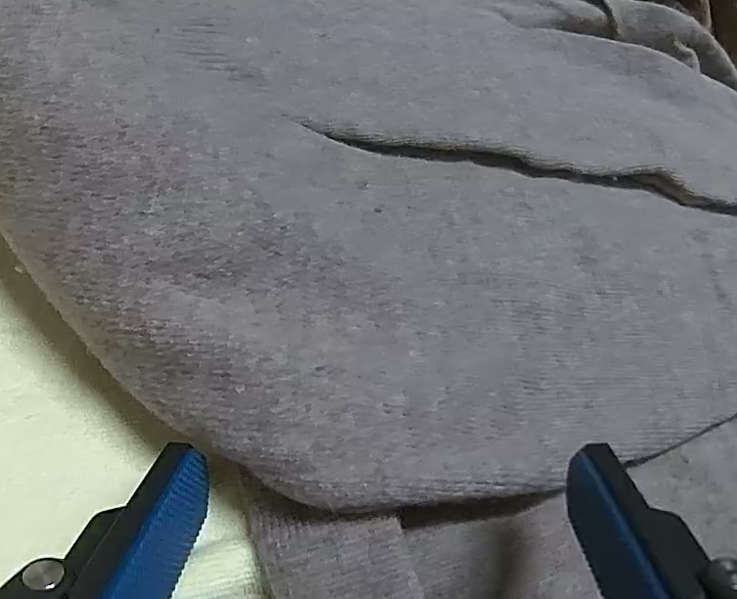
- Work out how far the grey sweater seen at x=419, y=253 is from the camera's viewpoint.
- 16.5 cm
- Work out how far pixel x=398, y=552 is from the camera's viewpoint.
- 11.4 cm
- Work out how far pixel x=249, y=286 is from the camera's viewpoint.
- 12.7 cm
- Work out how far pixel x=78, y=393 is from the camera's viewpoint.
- 12.5 cm
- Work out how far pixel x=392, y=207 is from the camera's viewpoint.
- 17.3 cm
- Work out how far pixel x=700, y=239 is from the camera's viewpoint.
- 22.9 cm
